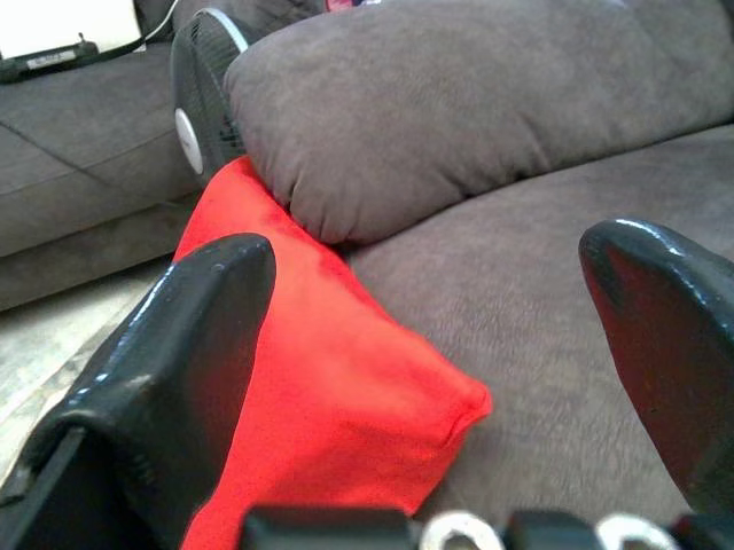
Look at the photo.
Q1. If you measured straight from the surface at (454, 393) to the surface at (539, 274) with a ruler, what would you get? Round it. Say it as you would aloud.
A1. fourteen centimetres

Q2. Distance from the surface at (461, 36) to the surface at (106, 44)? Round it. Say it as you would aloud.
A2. ninety-two centimetres

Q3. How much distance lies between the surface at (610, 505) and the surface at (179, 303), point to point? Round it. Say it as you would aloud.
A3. twenty-four centimetres

